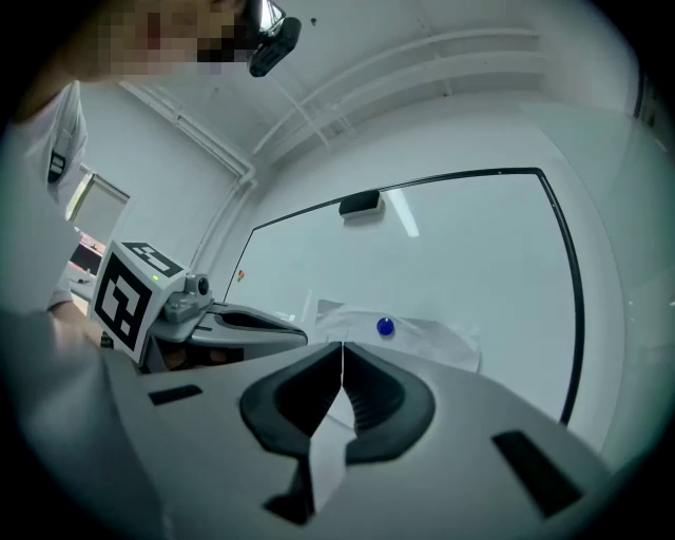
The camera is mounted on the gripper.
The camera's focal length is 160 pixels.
> Distance, the sheet at (422, 334) to the spot at pixel (351, 191)?
3.2 ft
> is the camera less than 9 ft away from the spot at pixel (345, 177)
yep
> the spot at pixel (351, 191) further than 7 ft from cam
nope
> How far is it from the spot at pixel (295, 186) over to the spot at pixel (346, 142)?
2.4 ft
> i need the depth for the spot at pixel (346, 142)
4.8 ft
> What's the distance to the sheet at (422, 334) from the camera position?
0.7 ft
